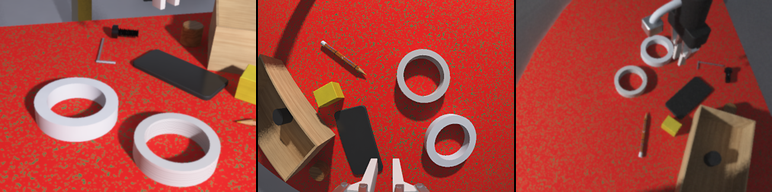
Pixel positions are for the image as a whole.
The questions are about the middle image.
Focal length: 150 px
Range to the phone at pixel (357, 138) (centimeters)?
27.5 cm
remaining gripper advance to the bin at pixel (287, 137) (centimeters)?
13.6 cm
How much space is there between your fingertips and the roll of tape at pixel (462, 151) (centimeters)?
19.8 cm
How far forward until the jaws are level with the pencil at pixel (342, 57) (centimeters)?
12.9 cm
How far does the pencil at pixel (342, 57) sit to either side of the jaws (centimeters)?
left 9.4 cm
